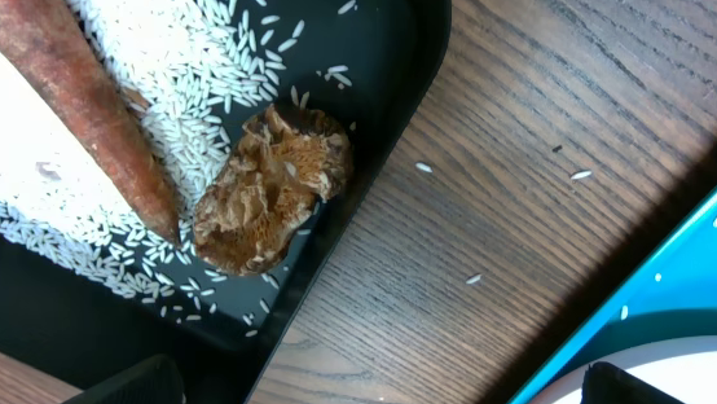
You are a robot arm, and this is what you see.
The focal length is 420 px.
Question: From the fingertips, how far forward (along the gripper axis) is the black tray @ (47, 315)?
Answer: Along the tool axis, the black tray @ (47, 315) sits beyond the tool tip by 0.068 meters.

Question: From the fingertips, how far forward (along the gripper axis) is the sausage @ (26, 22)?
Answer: Along the tool axis, the sausage @ (26, 22) sits beyond the tool tip by 0.070 meters.

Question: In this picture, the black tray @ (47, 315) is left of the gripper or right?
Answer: The black tray @ (47, 315) lies to the gripper's left.

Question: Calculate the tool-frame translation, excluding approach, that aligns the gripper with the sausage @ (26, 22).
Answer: To line the gripper up with the sausage @ (26, 22) in its own frame, it should move 0.107 meters left and 0.073 meters up.

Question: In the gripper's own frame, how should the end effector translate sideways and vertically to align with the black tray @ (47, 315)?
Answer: To line the gripper up with the black tray @ (47, 315) in its own frame, it should move 0.139 meters left and 0.035 meters down.

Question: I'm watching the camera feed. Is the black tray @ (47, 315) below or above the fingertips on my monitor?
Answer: The black tray @ (47, 315) appears above the fingertips in the camera image.

